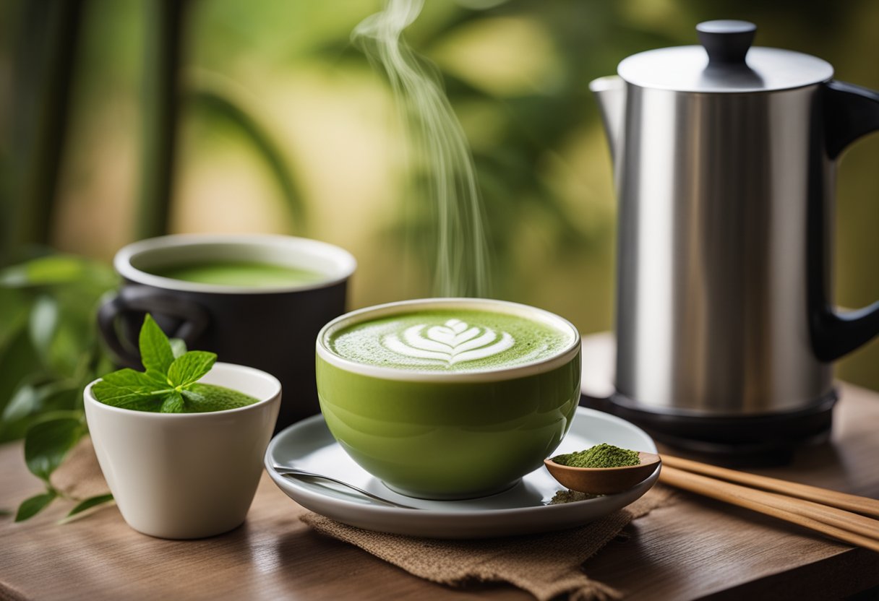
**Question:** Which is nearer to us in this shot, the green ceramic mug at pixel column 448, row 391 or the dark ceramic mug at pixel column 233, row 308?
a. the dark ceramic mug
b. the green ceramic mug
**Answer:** b

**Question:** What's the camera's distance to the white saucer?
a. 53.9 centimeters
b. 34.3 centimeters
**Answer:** a

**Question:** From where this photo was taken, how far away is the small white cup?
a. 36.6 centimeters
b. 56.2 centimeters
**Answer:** b

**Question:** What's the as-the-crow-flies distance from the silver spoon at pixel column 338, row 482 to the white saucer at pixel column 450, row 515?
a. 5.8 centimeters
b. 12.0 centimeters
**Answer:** a

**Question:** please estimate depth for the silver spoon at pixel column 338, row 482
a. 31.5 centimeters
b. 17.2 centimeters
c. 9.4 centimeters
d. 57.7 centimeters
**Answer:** d

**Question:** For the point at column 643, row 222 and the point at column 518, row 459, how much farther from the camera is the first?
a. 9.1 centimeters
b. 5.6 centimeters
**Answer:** a

